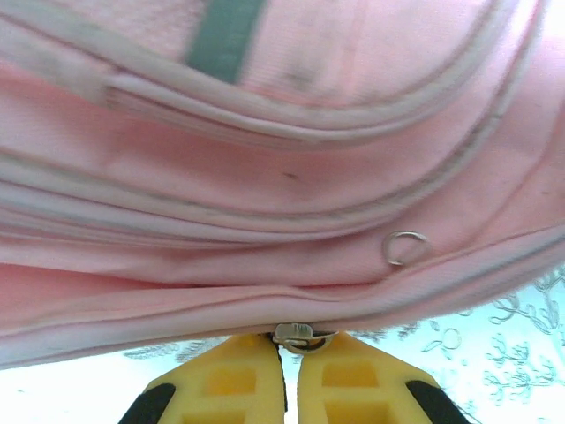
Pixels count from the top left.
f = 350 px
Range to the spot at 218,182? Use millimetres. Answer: 68 mm
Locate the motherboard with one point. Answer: Not in view
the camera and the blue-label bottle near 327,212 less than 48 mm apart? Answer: Can't see any blue-label bottle
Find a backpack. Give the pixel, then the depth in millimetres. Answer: 265,177, 70 mm
